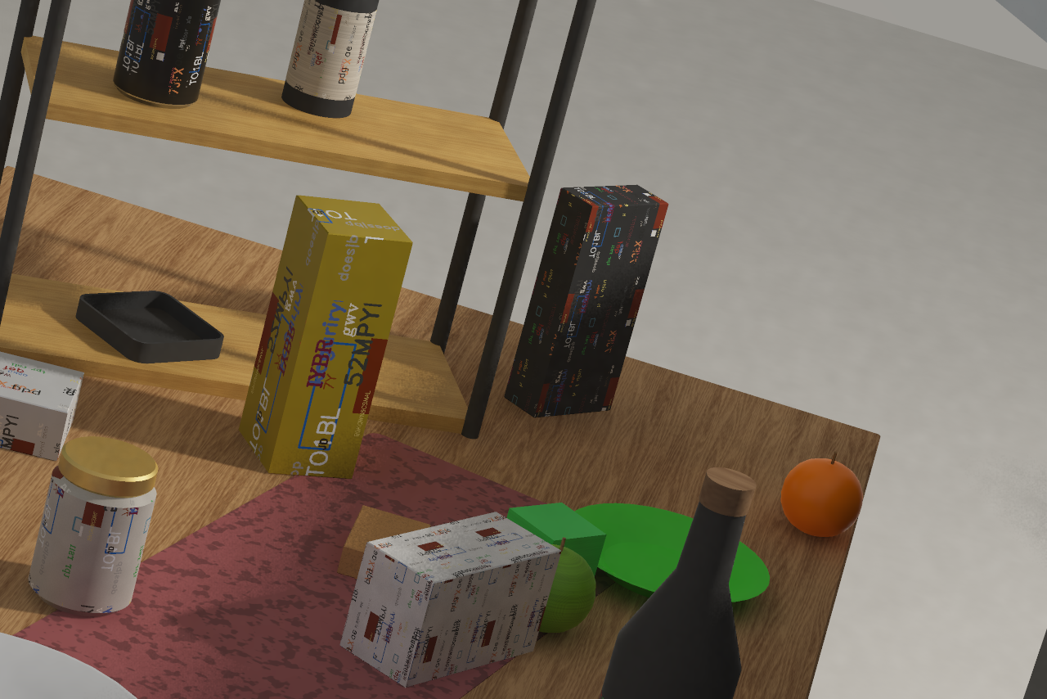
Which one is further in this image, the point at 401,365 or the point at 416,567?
the point at 401,365

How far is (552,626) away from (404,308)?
612 mm

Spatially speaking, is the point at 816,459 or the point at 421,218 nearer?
the point at 816,459

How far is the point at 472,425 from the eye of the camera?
113.93 inches

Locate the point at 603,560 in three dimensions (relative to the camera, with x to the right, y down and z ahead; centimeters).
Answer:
(5.9, 15.6, 272.8)

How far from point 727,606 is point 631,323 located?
2.852ft

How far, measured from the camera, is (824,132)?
6206 millimetres

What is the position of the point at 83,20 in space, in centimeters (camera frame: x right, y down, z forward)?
(-68.7, -51.4, 573.6)

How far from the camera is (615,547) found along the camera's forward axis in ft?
9.048

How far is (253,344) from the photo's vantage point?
2931 mm

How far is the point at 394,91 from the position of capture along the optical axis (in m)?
5.802

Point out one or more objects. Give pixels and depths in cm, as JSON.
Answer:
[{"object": "box", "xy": [586, 299], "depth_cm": 295.1}]

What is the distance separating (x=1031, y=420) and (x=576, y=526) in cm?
256.4

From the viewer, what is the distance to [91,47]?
2.875 m

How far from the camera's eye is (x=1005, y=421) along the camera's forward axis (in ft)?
16.726

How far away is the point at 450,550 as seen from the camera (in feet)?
8.158

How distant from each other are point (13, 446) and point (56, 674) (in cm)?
37.4

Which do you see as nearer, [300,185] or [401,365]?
[401,365]
